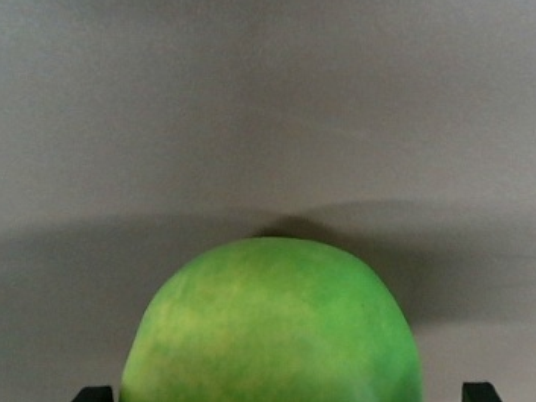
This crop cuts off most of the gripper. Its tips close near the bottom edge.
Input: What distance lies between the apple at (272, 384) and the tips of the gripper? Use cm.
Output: approximately 4.1 cm
